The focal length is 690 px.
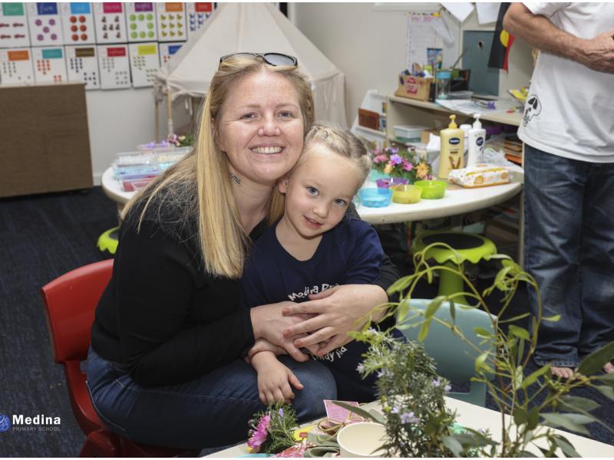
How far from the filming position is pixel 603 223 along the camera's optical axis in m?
2.51

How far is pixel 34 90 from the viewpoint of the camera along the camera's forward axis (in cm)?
493

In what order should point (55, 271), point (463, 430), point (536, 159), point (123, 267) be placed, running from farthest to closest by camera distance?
point (55, 271), point (536, 159), point (123, 267), point (463, 430)

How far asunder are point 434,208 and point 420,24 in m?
2.05

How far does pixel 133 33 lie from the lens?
217 inches

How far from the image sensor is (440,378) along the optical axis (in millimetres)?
772

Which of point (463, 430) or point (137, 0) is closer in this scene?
point (463, 430)

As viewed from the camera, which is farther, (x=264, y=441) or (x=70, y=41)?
(x=70, y=41)

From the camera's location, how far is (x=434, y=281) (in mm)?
3479

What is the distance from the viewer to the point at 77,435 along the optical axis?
2311 millimetres

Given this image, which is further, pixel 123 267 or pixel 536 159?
pixel 536 159

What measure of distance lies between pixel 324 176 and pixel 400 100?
8.41 ft

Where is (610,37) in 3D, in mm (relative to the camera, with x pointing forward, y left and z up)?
(2172, -957, 609)

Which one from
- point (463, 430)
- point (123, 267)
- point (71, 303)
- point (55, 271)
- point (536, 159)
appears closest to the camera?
point (463, 430)

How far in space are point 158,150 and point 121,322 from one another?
6.28 ft

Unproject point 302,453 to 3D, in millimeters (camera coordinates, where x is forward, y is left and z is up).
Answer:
(1037, 6, -337)

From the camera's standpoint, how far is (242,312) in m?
1.45

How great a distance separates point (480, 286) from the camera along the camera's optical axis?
135 inches

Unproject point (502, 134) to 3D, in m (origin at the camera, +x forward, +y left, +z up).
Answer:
(3.33, -0.94, 0.46)

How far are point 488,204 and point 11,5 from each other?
4067mm

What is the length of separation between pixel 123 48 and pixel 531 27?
394cm

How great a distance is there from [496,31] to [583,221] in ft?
4.65

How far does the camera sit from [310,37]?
574 cm
